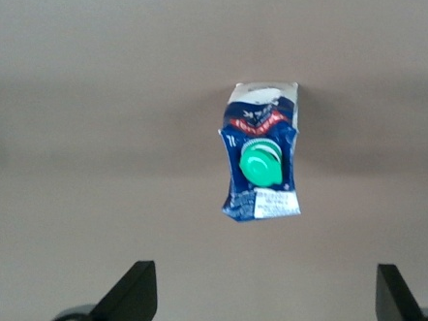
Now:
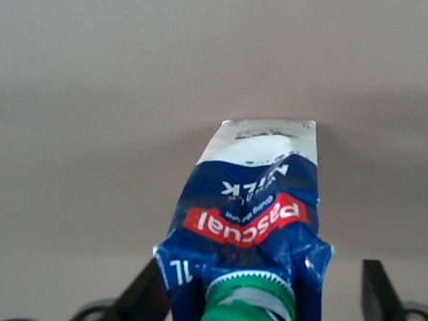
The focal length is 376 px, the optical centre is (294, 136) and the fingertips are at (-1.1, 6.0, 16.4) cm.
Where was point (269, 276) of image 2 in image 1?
[269, 141]
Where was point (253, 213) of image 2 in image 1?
[260, 122]
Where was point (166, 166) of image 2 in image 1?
[199, 114]
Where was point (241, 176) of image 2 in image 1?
[253, 108]
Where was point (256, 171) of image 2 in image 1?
[261, 106]
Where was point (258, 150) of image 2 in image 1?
[261, 96]
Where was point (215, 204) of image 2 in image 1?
[241, 118]
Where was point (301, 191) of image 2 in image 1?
[284, 111]
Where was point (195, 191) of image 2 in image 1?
[232, 112]
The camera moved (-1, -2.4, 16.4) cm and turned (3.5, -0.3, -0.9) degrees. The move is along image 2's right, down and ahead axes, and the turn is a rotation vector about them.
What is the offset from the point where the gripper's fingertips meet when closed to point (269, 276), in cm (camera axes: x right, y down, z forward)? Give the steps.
Match in image 1: (269, 141)
Lens distortion: small
With the camera's turn undone = (269, 141) rotated by (-3.5, 0.3, 0.9) degrees = (271, 164)
Shift in y = 164 − 276 = -112 px
Pixels from centre = 164 − 136 = 28 px
Depth = (focal length × move down − pixels from centre × move ahead) ÷ shift = (376 × (-2.4) − 28 × 16.4) ÷ (-112) = (-902.4 − 459.2) ÷ (-112) = -1361.6 ÷ (-112) = 12.2 cm
Right of the camera = (x − centre x) × depth ÷ focal length = (269 − 294) × 12.2 ÷ 376 = -0.8 cm
Down from the camera = (y − centre y) × depth ÷ focal length = (276 − 136) × 12.2 ÷ 376 = 4.5 cm
Offset = (right, down, depth) − fingertips = (-0.8, 4.5, 12.2) − (-1.1, 6.0, 16.4) = (0.3, -1.5, -4.2) cm
Would the fingertips close on that exact spot? no
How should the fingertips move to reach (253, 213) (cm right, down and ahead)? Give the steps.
Match in image 1: (260, 122)
Lens distortion: small
With the camera's turn undone = (260, 122) rotated by (-3.5, 0.3, 0.9) degrees = (262, 144)
Shift in y = 144 − 213 = -69 px
Pixels from centre = 144 − 136 = 8 px
Depth = (focal length × move down − pixels from centre × move ahead) ÷ shift = (376 × (-2.4) − 8 × 16.4) ÷ (-69) = (-902.4 − 131.2) ÷ (-69) = -1033.6 ÷ (-69) = 15.0 cm
Right of the camera = (x − centre x) × depth ÷ focal length = (253 − 294) × 15.0 ÷ 376 = -1.6 cm
Down from the camera = (y − centre y) × depth ÷ focal length = (213 − 136) × 15.0 ÷ 376 = 3.1 cm
Offset = (right, down, depth) − fingertips = (-1.6, 3.1, 15.0) − (-1.1, 6.0, 16.4) = (-0.5, -2.9, -1.4) cm
Would the fingertips close on that exact spot? no
